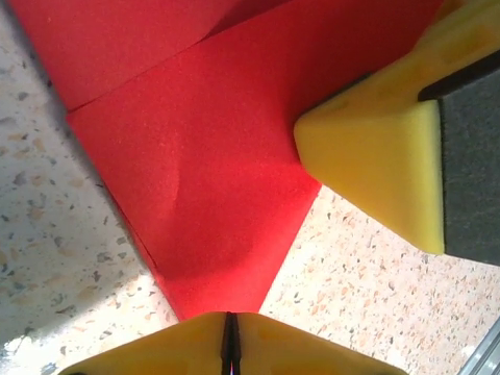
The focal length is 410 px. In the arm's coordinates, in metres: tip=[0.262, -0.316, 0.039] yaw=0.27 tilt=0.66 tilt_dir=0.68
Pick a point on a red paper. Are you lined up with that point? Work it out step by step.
Red paper: pixel (188, 141)
Where the gripper would land if it went straight down: (179, 289)
Error right in the picture ≈ 0.001 m
Error up in the picture ≈ 0.041 m
Picture right, in the arm's axes = (cos(yaw), sin(yaw)) = (cos(0.27), sin(0.27)) = (0.964, 0.267)
Picture up, in the arm's axes = (-sin(yaw), cos(yaw)) = (-0.267, 0.964)
Move = error right × picture right + error up × picture up = 0.001 × (0.964, 0.267) + 0.041 × (-0.267, 0.964) = (-0.010, 0.040) m
New position = tip + move = (0.262, -0.316) + (-0.010, 0.040) = (0.252, -0.276) m
Length of the move = √((-0.010)² + 0.040²) = 0.041 m
Lined up (within 0.02 m)? 0.041 ≥ 0.02, so no
